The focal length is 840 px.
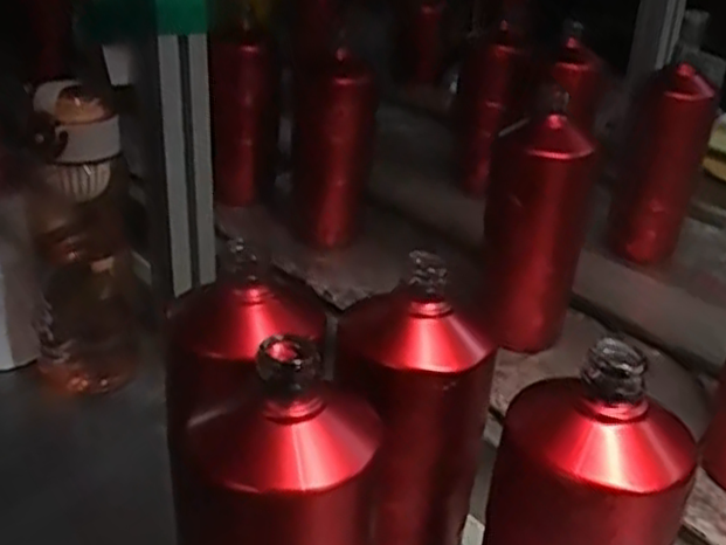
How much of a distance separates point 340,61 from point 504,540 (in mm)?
604

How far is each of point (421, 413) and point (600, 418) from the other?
100 millimetres

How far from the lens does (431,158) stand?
1.251 m

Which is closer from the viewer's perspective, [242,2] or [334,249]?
[334,249]

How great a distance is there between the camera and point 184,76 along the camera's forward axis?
68.7 cm

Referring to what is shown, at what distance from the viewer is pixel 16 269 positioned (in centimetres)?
69.2

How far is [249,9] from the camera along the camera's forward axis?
3.380ft

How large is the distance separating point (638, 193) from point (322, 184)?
1.112 ft

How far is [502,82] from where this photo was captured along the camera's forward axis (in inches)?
43.23

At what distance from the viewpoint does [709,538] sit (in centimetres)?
51.8

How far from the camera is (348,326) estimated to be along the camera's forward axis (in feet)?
1.435

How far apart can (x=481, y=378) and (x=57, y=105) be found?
14.54 inches

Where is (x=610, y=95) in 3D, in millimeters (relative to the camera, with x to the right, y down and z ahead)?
(345, -246, 1171)

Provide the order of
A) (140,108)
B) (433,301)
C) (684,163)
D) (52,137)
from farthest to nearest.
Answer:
(684,163) > (140,108) > (52,137) > (433,301)

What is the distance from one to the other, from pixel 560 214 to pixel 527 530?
369 millimetres

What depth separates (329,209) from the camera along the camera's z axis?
2.996ft

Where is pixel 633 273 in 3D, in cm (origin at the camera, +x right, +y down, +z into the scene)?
(30.3, 0.1, 94.3)

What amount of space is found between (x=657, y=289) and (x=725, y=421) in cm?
41.4

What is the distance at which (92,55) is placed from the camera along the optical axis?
67.5cm

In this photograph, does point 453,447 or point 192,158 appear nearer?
point 453,447

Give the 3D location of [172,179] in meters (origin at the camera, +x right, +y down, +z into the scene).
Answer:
(-0.159, -0.078, 0.707)

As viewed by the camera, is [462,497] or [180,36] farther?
[180,36]

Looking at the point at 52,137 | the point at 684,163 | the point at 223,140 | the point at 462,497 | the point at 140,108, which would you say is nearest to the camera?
the point at 462,497
